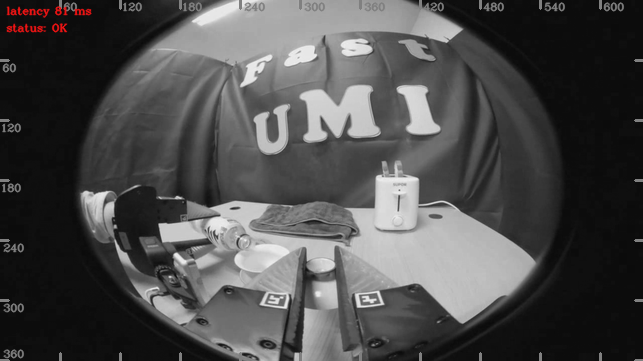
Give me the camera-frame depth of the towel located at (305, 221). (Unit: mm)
451 mm
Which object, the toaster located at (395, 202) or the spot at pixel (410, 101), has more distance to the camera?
the spot at pixel (410, 101)
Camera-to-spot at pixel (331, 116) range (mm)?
728 mm
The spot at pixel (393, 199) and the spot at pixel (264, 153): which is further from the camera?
the spot at pixel (264, 153)
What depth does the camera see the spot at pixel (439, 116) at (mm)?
502 mm
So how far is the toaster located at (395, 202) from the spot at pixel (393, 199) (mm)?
10 mm
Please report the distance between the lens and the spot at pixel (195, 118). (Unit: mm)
813 mm
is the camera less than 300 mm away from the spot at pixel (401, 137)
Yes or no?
no
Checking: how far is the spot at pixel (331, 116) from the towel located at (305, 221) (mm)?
580 mm
